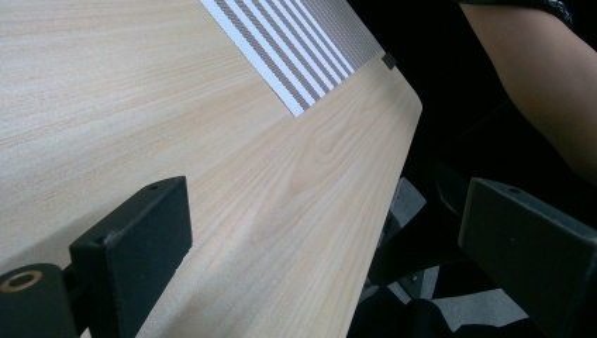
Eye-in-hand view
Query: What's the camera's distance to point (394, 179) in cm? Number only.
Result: 26.8
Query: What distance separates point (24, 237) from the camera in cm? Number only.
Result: 8.8
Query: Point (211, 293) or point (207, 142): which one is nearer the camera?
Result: point (211, 293)
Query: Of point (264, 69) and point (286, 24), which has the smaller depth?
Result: point (264, 69)
